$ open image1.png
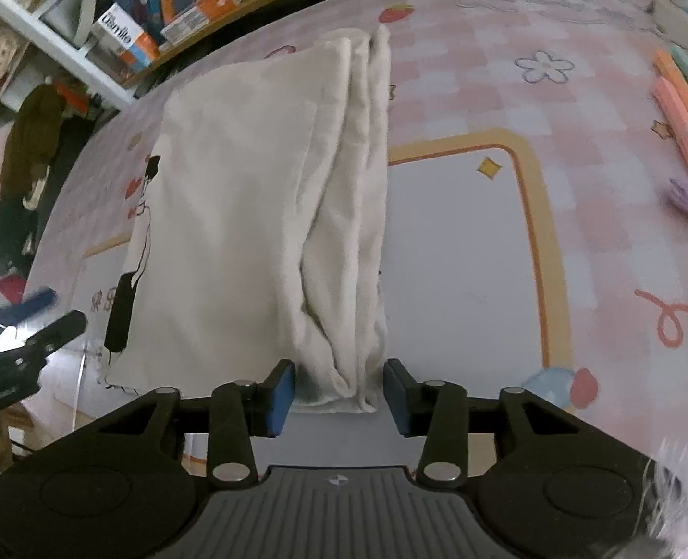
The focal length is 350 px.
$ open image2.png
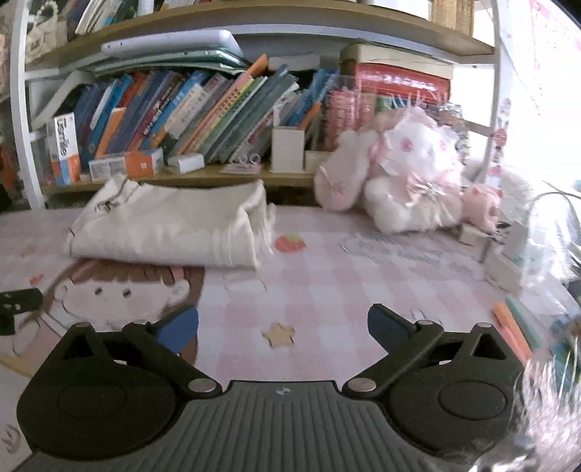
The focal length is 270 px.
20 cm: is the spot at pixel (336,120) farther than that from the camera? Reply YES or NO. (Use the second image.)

YES

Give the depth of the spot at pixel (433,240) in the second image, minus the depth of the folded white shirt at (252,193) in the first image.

11.0 cm

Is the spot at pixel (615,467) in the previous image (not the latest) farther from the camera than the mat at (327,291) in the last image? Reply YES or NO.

NO

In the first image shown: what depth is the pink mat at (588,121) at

16.3 cm

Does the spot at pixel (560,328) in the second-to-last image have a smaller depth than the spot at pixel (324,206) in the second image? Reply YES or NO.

YES

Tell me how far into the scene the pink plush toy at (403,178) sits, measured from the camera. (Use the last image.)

31.5 cm

